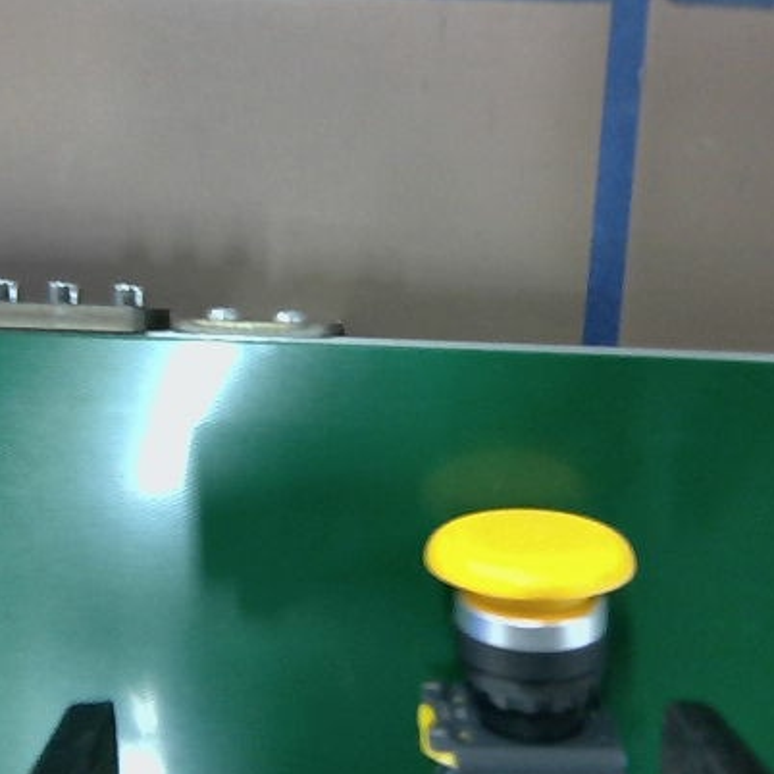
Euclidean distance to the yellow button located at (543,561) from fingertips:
4.4 cm.
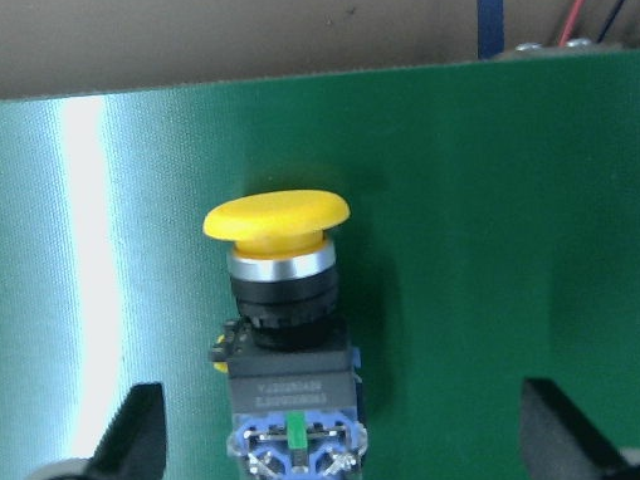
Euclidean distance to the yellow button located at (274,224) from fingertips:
5.0 cm.
